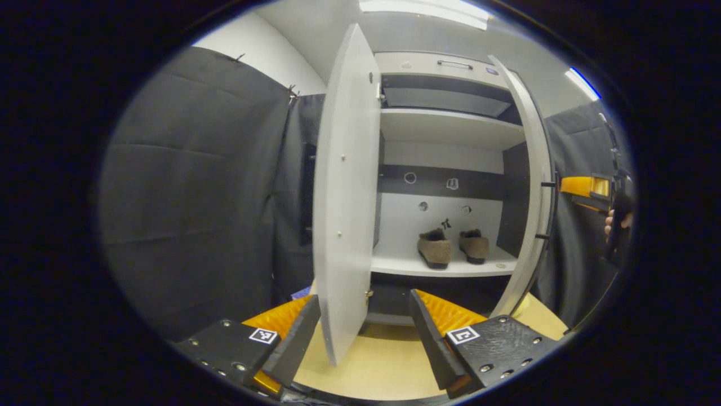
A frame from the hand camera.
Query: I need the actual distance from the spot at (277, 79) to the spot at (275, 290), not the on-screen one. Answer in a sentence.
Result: The spot at (277, 79) and the spot at (275, 290) sit about 68.6 inches from each other.
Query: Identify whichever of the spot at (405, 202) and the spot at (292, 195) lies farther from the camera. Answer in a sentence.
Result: In terms of distance to the camera, between the spot at (405, 202) and the spot at (292, 195) the larger belongs to the spot at (292, 195).
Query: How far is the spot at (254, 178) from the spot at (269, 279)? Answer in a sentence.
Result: The distance of the spot at (254, 178) from the spot at (269, 279) is about 26.0 inches.
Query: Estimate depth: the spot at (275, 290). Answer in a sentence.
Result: The distance between the lens and the spot at (275, 290) is 35.8 inches.
